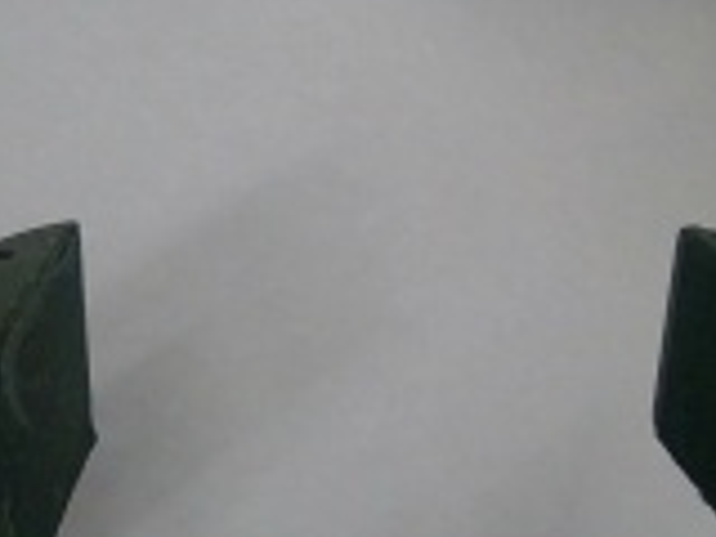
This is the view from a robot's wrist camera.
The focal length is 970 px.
Which is more close to camera, point [257, 212] or point [382, 6]? -> Point [257, 212].
How far into the scene is point [208, 248], counting from the camera? No need to be exact. Say it as you would aloud. -> One hundred fifty millimetres.
Guess how far point [642, 422] is from the lens. No need to be exact. Say it as you would aloud. -> One hundred seventy-three millimetres.
